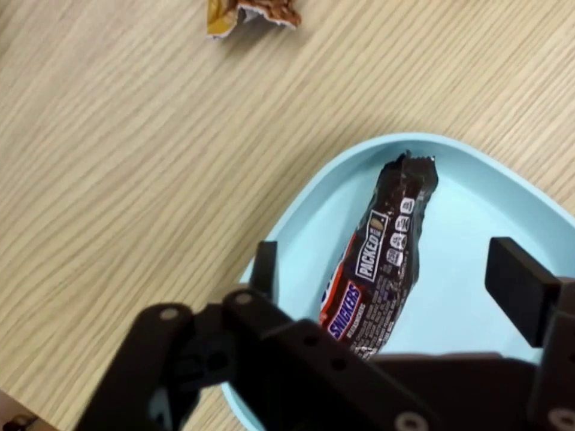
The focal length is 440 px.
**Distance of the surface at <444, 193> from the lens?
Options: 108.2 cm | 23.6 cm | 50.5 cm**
23.6 cm

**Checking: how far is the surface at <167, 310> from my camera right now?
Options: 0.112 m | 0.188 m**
0.112 m

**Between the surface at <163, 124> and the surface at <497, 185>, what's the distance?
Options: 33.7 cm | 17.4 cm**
17.4 cm

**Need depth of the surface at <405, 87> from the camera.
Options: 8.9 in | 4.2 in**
8.9 in

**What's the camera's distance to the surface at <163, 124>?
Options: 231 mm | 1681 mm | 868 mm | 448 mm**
231 mm

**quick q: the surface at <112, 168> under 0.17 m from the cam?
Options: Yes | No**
No

